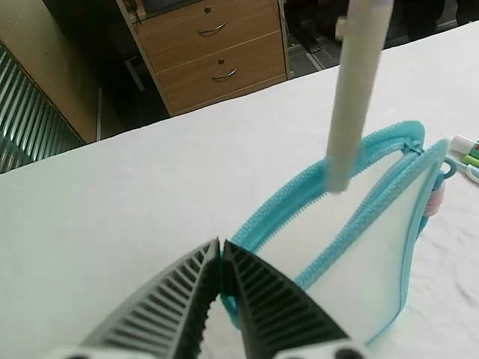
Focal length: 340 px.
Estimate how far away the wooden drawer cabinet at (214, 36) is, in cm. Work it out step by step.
Physical size ≈ 63.8 cm
Endpoints: (145, 58), (281, 17)
Size in pixels = √((281 − 145)² + (58 − 17)²) = 142 px
Distance from the camera = focal length × physical size ÷ size in pixels = 340 × 63.8 ÷ 142 = 152.8 cm
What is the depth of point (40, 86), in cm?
133.1
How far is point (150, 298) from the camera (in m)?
0.099
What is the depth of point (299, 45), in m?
2.579
